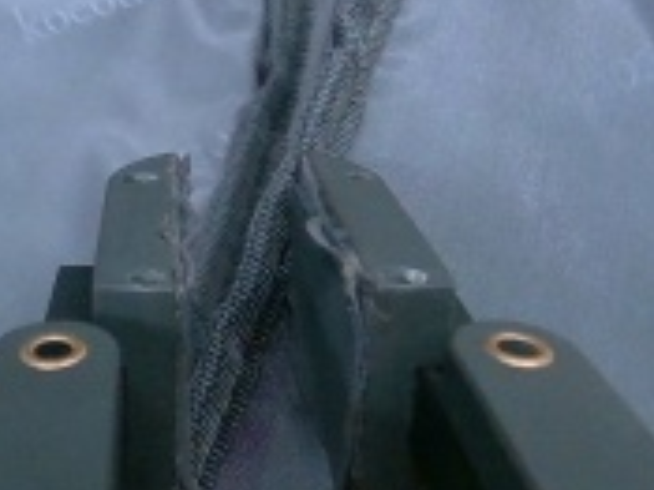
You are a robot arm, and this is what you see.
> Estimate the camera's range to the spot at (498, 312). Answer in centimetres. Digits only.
11.5
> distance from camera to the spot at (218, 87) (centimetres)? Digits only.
16.0
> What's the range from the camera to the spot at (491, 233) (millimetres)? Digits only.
128
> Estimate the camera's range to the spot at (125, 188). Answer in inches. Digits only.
3.7
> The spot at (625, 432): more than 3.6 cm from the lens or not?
yep
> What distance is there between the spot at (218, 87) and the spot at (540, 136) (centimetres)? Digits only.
6.2
